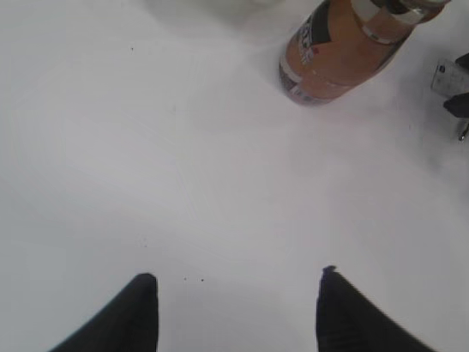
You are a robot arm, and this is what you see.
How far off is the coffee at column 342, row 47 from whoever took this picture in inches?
9.6
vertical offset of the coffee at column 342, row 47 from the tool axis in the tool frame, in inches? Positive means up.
2.5
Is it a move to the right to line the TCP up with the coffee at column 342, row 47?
Yes.
